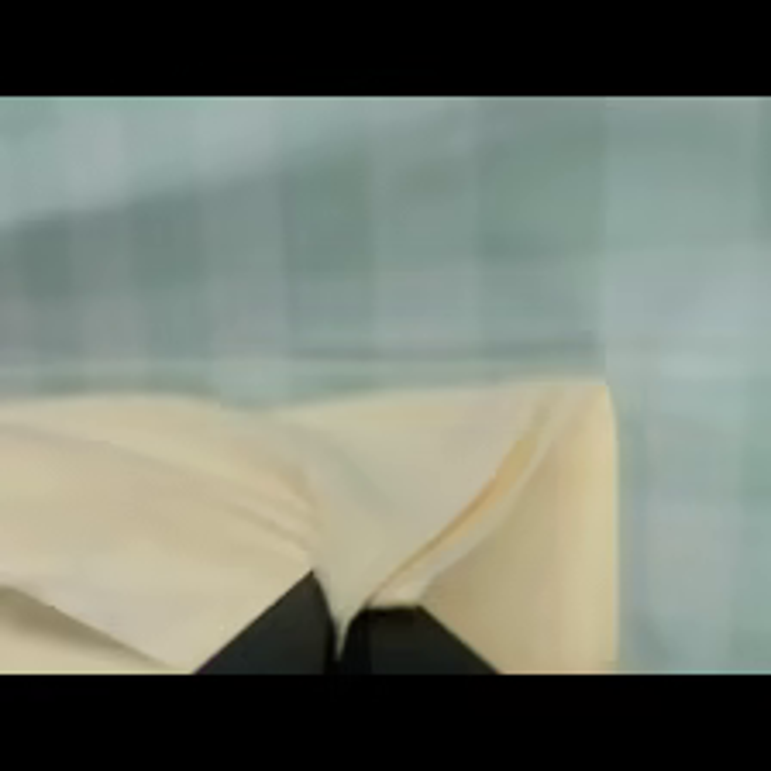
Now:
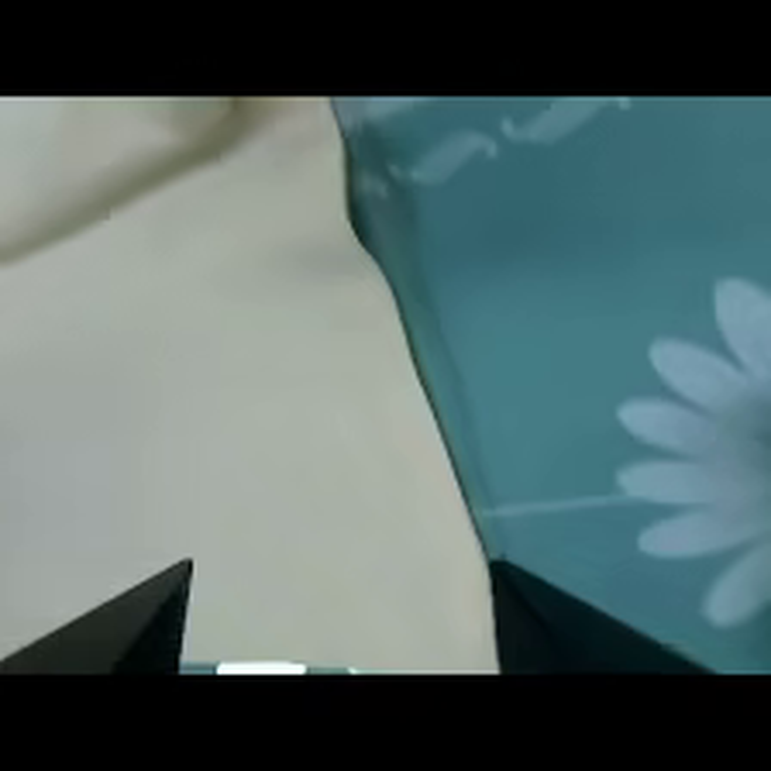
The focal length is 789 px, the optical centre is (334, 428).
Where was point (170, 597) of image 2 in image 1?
on the gripper
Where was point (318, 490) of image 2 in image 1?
out of view
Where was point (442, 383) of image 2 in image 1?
out of view
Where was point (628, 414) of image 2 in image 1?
out of view
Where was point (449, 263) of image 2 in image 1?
out of view
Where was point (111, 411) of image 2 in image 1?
out of view
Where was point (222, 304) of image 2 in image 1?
out of view
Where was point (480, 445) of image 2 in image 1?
out of view
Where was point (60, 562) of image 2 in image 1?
out of view
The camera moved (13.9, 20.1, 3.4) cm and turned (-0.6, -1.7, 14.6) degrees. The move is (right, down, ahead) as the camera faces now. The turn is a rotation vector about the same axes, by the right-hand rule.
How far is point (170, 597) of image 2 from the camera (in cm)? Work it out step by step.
Match in image 1: it moves with the camera, so can't triangulate
Estimated depth ≈ 17.3 cm
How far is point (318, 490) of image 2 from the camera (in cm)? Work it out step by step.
Match in image 1: out of view, so can't triangulate
Estimated depth ≈ 29.9 cm
